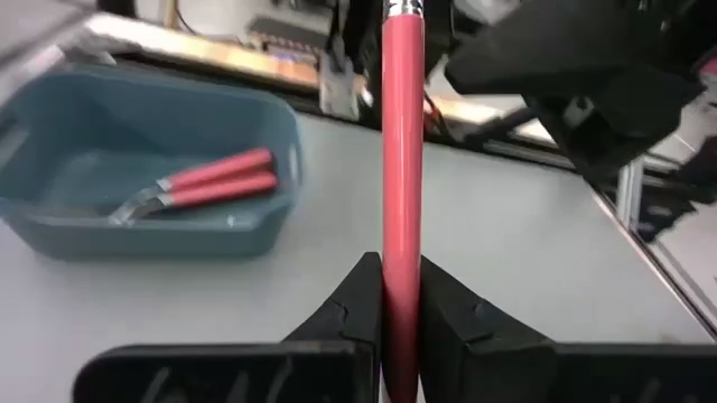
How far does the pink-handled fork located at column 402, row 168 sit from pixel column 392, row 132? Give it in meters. Around 0.009 meters
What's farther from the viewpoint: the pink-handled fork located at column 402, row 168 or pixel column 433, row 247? Pixel column 433, row 247
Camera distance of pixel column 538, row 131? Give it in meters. Around 0.610 meters
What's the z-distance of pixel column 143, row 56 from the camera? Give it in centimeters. Around 45.1 centimeters
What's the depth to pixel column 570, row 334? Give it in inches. Around 13.1 inches
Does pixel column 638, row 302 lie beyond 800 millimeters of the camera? No
